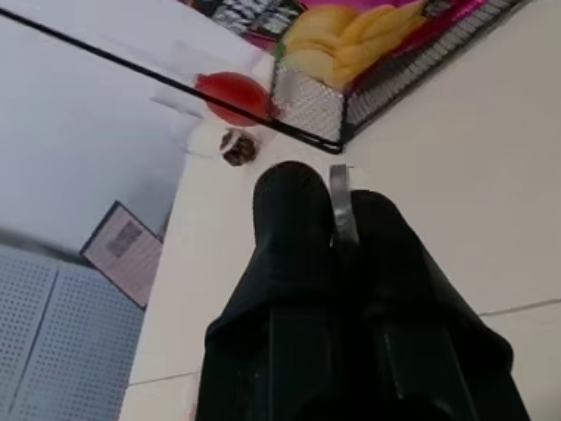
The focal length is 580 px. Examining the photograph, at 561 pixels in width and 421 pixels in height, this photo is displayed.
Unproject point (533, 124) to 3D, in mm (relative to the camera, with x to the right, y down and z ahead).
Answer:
(122, -42, 279)

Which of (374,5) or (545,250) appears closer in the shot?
(545,250)

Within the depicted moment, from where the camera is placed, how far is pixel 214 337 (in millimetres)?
68

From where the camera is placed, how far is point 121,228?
1153 mm

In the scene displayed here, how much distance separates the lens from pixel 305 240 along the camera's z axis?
0.077 meters

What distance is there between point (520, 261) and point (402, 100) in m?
0.165

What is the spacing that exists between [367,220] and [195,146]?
82.4 centimetres

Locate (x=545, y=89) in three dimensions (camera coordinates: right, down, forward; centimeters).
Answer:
(12.9, -5.9, 27.9)

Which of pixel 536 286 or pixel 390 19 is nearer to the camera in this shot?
pixel 536 286

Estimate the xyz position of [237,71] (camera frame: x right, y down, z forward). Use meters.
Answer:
(-0.043, -0.142, 0.580)

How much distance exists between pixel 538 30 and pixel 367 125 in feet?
0.491

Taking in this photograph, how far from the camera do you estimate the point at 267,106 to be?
0.579 m

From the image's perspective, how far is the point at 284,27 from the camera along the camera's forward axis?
35.9 cm

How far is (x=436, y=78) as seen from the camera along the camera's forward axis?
1.197ft

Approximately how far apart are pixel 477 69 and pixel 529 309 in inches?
5.80

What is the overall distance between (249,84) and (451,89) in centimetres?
27.0

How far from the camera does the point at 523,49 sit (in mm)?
301

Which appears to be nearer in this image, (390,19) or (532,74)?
(532,74)

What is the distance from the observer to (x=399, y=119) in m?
0.389

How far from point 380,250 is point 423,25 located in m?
0.313

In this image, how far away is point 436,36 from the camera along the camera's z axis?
367 mm
